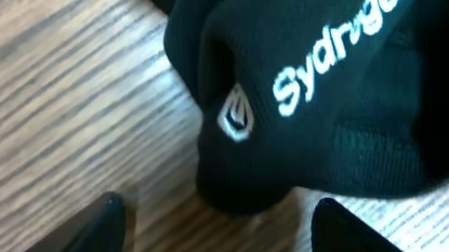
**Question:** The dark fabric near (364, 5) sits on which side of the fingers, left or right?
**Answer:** Right.

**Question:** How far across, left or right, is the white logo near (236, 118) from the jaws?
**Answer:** Right: 0.004 meters.

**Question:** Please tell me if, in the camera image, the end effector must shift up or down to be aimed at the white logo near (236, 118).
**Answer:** Up.

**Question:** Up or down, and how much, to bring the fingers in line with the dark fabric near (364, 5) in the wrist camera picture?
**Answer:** Up: 0.055 meters.

